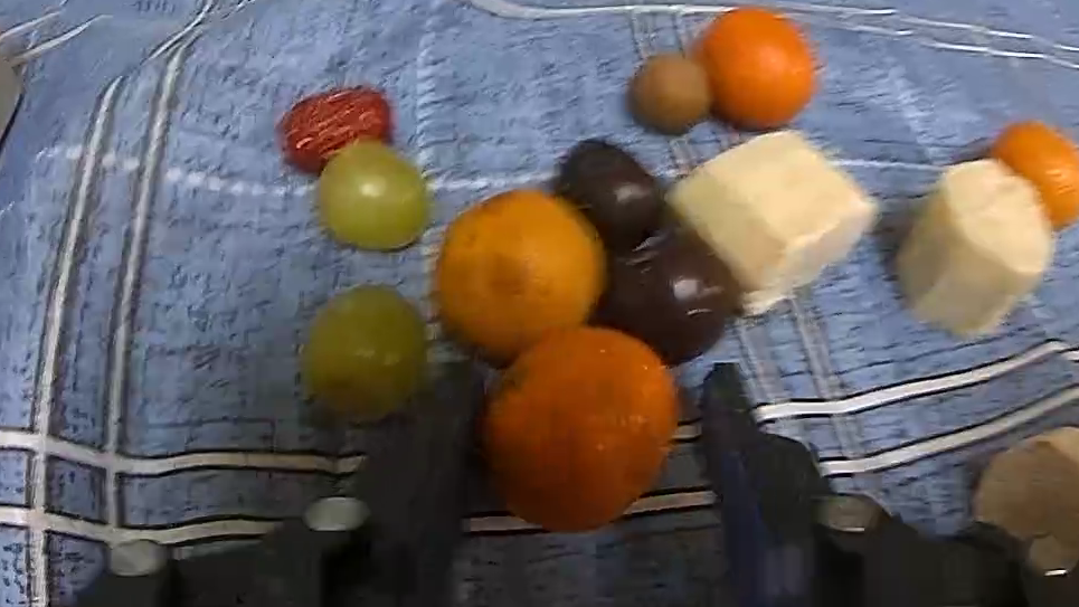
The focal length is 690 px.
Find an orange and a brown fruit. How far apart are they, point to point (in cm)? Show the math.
Orange: at (580, 426), depth ≈ 10.2 cm
Brown fruit: at (666, 93), depth ≈ 18.0 cm
Gap across the image ≈ 6.7 cm
Depth gap = 18.0 - 10.2 = 7.8 cm
Total distance = sqrt(gap across the image^2 + depth gap^2) = sqrt(6.7^2 + 7.8^2) = 10.3 cm
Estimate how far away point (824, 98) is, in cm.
21.1
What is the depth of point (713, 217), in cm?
14.1
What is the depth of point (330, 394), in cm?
11.6
